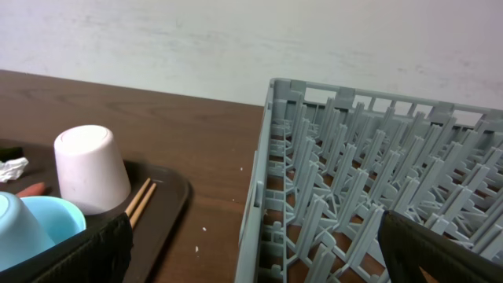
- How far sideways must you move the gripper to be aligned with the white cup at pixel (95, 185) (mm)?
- My estimate is 169 mm to the left.
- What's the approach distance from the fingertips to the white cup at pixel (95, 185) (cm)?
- 15.8 cm along the approach axis.
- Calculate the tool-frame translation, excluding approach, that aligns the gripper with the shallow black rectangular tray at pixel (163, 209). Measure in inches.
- To center the shallow black rectangular tray at pixel (163, 209) on the tool axis, the gripper moves 4.2 in to the left and 5.3 in down.
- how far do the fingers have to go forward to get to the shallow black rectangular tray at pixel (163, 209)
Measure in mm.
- The shallow black rectangular tray at pixel (163, 209): 174 mm.
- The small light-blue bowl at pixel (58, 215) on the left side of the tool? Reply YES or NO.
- YES
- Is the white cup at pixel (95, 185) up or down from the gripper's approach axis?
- In the tool frame, the vertical direction toward the white cup at pixel (95, 185) is down.
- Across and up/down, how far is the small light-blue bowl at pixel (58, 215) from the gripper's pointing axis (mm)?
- Aligning the claw with the small light-blue bowl at pixel (58, 215) in the tool frame takes 183 mm to the left and 95 mm down.
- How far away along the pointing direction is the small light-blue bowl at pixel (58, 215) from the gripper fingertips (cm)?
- 11.7 cm ahead.
